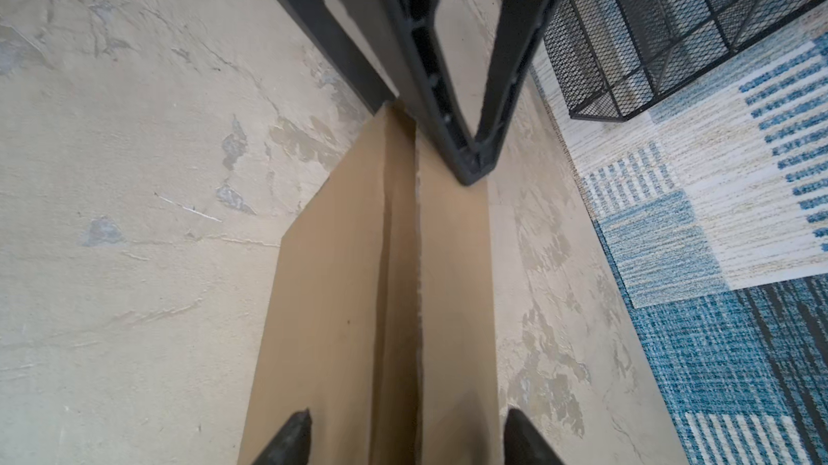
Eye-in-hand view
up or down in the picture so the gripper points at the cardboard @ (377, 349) up
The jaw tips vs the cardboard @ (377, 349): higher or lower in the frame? lower
